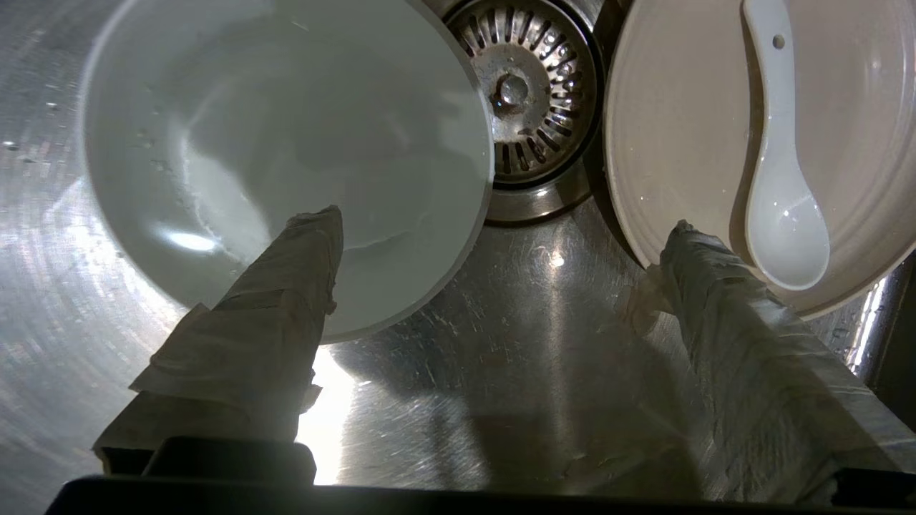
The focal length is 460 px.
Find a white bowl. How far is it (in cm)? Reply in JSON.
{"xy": [287, 143], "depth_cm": 16.7}
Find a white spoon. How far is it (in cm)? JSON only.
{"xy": [784, 179], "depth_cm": 22.4}
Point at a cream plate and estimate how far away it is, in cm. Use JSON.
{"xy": [680, 143], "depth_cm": 21.5}
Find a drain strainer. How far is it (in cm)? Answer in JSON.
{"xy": [526, 93], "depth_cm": 19.9}
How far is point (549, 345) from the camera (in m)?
0.235
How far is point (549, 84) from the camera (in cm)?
20.1
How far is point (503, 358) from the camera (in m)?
0.232
